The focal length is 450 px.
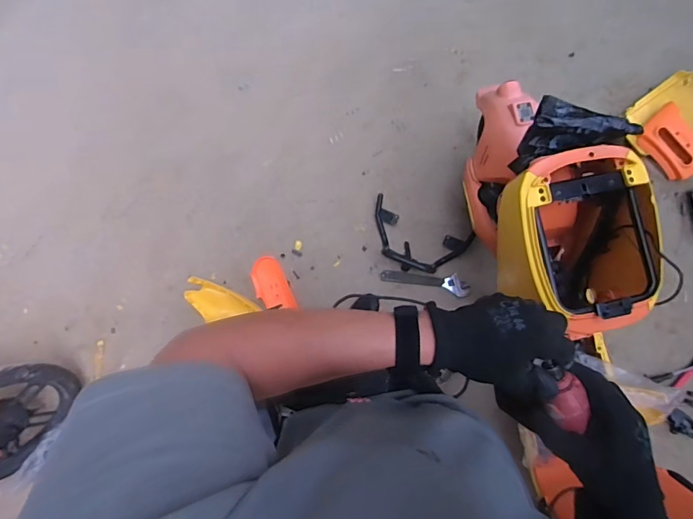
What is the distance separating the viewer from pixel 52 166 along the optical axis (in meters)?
1.63

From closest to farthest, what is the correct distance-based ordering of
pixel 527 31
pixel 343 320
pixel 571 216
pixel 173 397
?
pixel 173 397
pixel 343 320
pixel 571 216
pixel 527 31

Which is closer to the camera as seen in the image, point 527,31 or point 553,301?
point 553,301

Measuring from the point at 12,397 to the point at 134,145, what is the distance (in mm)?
838

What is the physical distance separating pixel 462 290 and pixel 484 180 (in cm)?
40.0

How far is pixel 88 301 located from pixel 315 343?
4.787 ft

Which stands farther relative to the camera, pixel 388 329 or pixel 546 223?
pixel 546 223

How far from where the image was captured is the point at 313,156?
5.203ft

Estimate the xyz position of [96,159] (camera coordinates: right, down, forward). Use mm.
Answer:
(-839, -338, 1610)

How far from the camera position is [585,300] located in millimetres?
1181

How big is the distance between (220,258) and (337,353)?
1.25 meters

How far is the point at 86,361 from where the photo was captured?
153.3 cm

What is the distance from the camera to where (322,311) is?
1.258 feet

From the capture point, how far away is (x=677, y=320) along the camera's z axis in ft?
4.41

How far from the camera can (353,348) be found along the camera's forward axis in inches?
14.98

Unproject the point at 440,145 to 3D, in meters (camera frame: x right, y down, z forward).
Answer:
(0.330, -0.399, 1.543)

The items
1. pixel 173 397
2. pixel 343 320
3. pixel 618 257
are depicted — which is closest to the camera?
pixel 173 397

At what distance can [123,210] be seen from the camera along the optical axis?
5.197 ft

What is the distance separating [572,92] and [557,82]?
0.15m

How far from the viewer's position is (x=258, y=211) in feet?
5.13

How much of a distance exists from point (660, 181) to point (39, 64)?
220.9cm

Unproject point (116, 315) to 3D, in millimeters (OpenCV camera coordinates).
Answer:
(-752, 186, 1564)
